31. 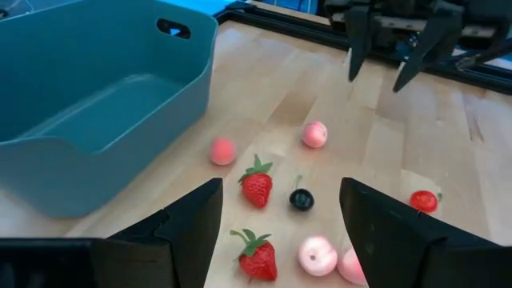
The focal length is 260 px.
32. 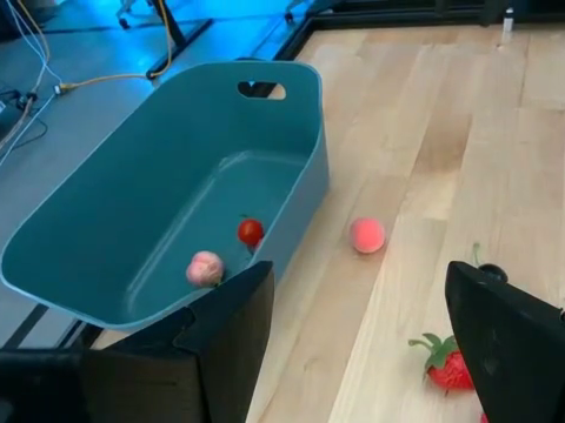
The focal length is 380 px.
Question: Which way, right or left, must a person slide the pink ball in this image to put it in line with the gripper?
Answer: left

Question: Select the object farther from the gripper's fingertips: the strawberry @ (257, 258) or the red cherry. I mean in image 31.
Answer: the red cherry

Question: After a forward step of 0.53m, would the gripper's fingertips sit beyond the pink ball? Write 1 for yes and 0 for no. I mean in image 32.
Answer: 1

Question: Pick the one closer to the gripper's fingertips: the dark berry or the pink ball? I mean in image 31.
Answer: the dark berry

